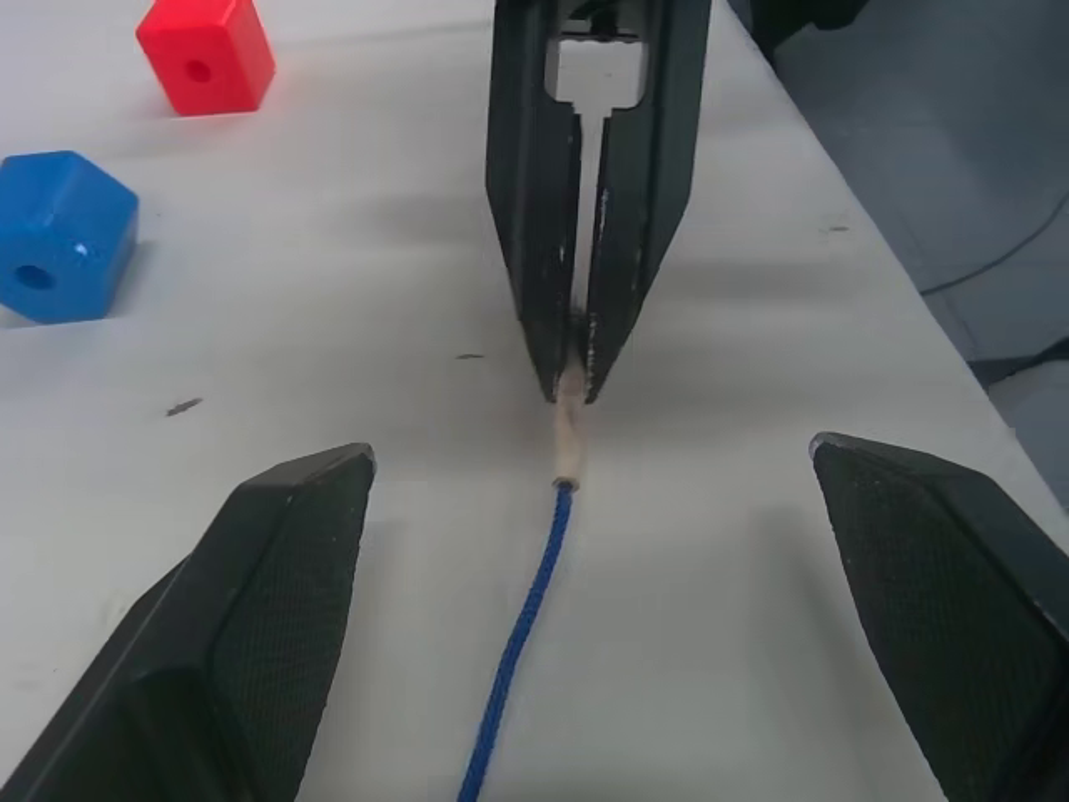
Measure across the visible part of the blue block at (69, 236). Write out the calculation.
True size ~ 4.0 cm
Edge pixels: (69, 152), (69, 321)
Size in pixels = 321 - 152 = 169 px
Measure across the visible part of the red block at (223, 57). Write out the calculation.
True size ~ 4.1 cm
Edge pixels: (149, 57), (273, 57)
Size in pixels = 273 - 149 = 124 px
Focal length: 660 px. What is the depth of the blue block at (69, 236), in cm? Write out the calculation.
Distance = focal length * true size / size in pixels = 660 * 4.0 / 169 = 15.6 cm
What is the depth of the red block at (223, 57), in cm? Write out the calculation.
Distance = focal length * true size / size in pixels = 660 * 4.1 / 124 = 21.8 cm
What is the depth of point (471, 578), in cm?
11.2
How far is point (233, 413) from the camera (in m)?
0.139
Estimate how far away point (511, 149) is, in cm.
11.3
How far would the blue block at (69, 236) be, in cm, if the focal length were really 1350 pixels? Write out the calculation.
Distance = focal length * true size / size in pixels = 1350 * 4.0 / 169 = 32.0 cm
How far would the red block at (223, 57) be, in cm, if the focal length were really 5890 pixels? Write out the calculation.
Distance = focal length * true size / size in pixels = 5890 * 4.1 / 124 = 194.7 cm
